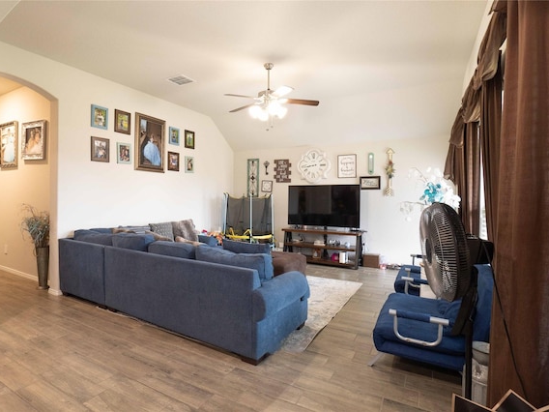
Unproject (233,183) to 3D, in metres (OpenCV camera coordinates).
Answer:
(-1.05, -0.59, 7.48)

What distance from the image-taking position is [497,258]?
4.37 ft

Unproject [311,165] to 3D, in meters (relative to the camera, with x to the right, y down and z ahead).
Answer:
(0.85, -0.90, 6.47)

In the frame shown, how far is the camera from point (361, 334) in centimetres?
286

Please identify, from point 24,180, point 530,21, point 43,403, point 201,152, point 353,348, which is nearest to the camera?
point 530,21

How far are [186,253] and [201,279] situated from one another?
15.9 inches

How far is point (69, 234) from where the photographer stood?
13.4ft

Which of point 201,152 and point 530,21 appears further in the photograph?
point 201,152

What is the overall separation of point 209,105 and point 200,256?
3.94 meters

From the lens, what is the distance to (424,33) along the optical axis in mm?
2991

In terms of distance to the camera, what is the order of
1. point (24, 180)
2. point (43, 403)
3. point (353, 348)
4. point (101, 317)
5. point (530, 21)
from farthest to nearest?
point (24, 180)
point (101, 317)
point (353, 348)
point (43, 403)
point (530, 21)

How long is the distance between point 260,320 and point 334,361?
743mm

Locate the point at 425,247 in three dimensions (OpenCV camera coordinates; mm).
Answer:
(852, 231, 1591)

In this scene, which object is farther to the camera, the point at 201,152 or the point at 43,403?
the point at 201,152

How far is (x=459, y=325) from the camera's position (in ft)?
4.74

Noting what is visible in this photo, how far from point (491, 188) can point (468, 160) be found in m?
1.21

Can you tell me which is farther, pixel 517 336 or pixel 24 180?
pixel 24 180

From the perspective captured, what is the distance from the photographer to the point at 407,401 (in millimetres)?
1890

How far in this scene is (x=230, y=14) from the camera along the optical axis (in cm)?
279

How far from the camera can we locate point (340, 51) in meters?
3.41

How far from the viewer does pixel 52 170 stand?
13.2 ft

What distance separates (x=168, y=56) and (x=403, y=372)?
4.24 m

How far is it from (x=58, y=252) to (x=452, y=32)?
5479 mm
